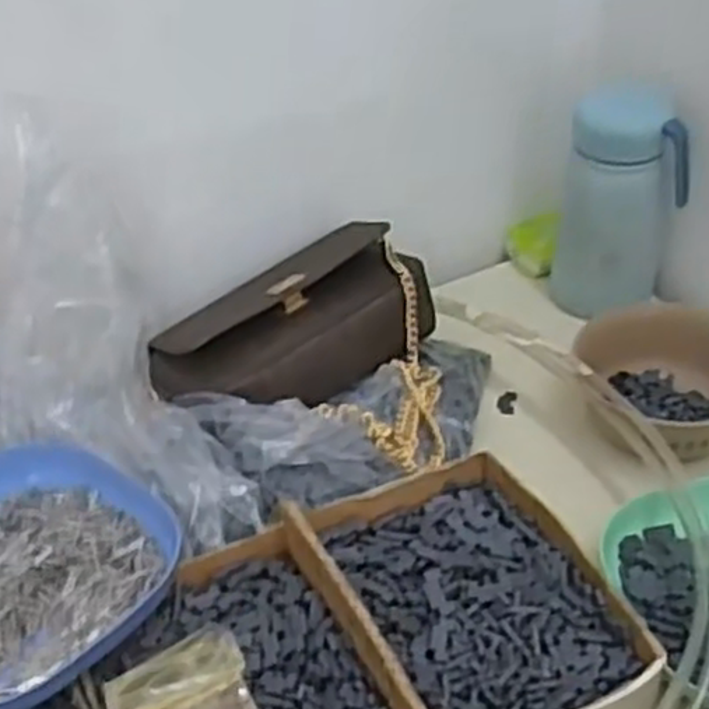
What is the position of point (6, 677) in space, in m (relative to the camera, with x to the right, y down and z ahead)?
(-0.157, 0.146, 0.450)

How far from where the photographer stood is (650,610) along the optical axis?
50.2 cm

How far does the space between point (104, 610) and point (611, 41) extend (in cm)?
56.0

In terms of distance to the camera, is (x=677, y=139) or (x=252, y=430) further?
(x=677, y=139)

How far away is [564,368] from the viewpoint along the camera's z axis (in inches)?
23.45

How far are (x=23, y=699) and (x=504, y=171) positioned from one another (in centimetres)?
48.9

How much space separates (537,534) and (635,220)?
24.8 centimetres

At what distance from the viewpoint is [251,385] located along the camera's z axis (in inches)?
23.27

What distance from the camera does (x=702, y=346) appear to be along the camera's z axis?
24.35 inches

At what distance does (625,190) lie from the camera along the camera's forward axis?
65.2 centimetres

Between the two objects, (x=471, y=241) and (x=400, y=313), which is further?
(x=471, y=241)

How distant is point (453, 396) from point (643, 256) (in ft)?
0.589

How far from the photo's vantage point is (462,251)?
2.501 ft

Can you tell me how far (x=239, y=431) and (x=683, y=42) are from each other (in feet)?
1.396

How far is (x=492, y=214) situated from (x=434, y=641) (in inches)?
14.92

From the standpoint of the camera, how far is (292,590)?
492mm

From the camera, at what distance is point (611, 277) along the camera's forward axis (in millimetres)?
698

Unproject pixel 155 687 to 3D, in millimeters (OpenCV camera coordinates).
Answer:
(-80, 134, 396)

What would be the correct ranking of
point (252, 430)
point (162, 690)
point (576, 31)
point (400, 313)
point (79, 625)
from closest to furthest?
point (162, 690)
point (79, 625)
point (252, 430)
point (400, 313)
point (576, 31)

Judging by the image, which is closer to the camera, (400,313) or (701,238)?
(400,313)

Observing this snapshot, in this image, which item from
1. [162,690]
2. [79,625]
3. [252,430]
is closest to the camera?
[162,690]

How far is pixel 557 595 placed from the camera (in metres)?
0.482

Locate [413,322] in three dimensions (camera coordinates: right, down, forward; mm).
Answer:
(36, -19, 623)
